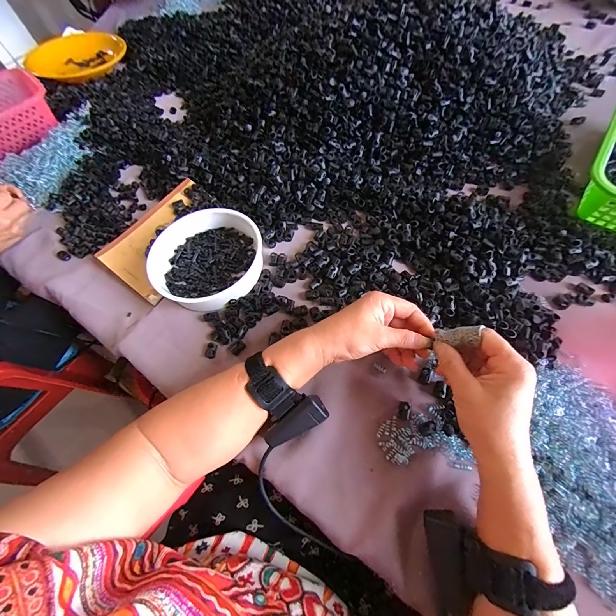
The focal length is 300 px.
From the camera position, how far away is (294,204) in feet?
1.611

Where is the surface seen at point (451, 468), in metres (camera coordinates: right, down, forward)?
(0.157, 0.176, 0.327)

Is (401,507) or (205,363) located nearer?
(401,507)

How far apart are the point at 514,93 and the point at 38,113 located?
2.988 ft

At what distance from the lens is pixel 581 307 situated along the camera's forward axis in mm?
396

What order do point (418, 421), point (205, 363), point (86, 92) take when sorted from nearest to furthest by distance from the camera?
point (418, 421), point (205, 363), point (86, 92)

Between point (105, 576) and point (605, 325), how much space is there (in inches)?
22.85

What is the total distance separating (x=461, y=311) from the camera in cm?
38.9

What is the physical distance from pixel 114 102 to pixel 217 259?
0.522m

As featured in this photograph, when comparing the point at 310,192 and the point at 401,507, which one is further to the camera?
the point at 310,192

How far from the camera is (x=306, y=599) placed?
293 mm

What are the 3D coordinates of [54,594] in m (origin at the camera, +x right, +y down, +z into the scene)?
(-0.149, 0.168, 0.176)

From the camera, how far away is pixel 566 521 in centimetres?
29.4

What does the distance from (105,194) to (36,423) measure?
0.495m

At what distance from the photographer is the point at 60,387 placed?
24.52 inches

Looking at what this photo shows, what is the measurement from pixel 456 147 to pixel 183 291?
51.1 centimetres

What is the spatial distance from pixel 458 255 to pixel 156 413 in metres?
0.424

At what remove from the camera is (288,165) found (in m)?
0.512

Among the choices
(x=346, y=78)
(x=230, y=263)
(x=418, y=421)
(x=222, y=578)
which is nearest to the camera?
(x=222, y=578)

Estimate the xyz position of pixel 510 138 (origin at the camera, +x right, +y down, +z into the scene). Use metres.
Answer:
(0.347, -0.289, 0.510)

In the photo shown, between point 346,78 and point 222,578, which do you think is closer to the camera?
point 222,578

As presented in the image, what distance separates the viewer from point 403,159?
1.694ft

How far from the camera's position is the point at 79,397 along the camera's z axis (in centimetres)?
66.2
